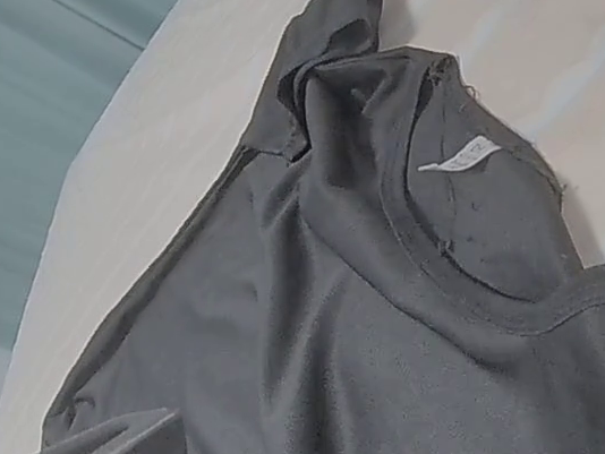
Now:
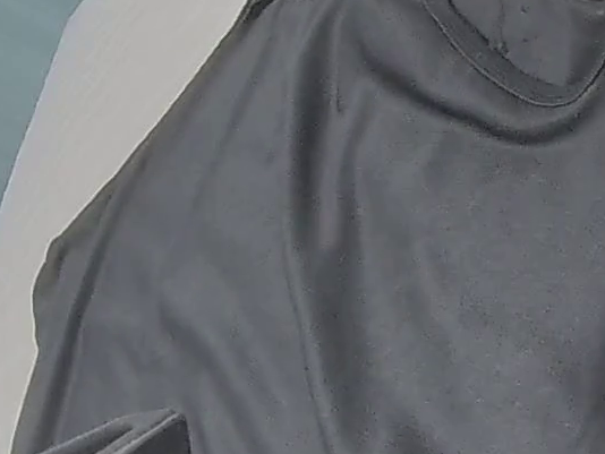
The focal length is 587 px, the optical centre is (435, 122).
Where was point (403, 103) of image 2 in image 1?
[370, 293]
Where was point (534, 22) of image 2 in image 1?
[482, 220]
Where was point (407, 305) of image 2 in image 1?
out of view
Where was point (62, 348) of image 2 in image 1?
out of view
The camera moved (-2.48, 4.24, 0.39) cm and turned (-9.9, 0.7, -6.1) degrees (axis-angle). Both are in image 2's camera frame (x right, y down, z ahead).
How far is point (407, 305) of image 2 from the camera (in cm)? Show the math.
In image 1: out of view, so can't triangulate
Depth ≈ 20.8 cm
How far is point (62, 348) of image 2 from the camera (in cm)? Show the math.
In image 1: out of view, so can't triangulate
Depth ≈ 41.3 cm
